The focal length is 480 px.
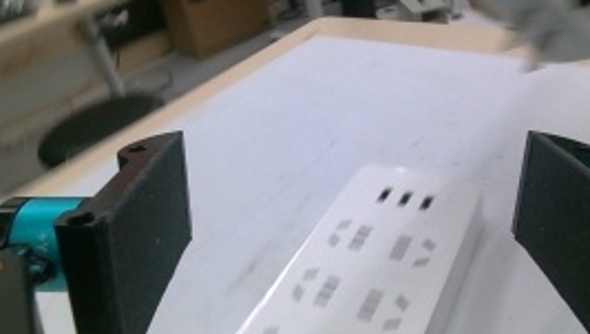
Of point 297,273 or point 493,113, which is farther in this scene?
point 493,113

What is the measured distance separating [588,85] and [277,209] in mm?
298

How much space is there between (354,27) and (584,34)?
53.2cm

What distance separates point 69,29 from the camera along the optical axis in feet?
7.232

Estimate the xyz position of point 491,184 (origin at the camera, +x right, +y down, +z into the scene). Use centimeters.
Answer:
(14.1, 1.3, 33.8)

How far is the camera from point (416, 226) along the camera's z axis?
0.278 metres

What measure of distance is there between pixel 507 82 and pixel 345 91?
0.519 feet

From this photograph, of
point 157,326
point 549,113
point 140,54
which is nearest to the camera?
point 157,326

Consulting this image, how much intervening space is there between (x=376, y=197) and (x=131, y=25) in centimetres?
251.3

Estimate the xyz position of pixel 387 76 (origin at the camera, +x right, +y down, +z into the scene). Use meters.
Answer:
(0.100, -0.097, 0.510)

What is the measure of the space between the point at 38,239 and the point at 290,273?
20.3 centimetres

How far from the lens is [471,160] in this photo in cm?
36.4

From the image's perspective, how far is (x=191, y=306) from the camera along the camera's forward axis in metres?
0.307

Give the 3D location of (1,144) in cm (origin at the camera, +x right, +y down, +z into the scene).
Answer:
(-130.8, -9.9, 216.6)

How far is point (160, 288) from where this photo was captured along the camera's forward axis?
0.292 ft

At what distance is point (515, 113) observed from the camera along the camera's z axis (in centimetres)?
40.4

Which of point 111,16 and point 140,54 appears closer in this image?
point 111,16

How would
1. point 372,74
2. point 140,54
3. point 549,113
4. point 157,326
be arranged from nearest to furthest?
point 157,326
point 549,113
point 372,74
point 140,54

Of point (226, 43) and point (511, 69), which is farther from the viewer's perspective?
point (226, 43)

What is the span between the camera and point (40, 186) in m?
0.475

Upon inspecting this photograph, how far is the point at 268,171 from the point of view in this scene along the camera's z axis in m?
0.411

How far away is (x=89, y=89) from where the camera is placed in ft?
6.167

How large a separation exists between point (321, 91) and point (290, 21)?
2.408 m
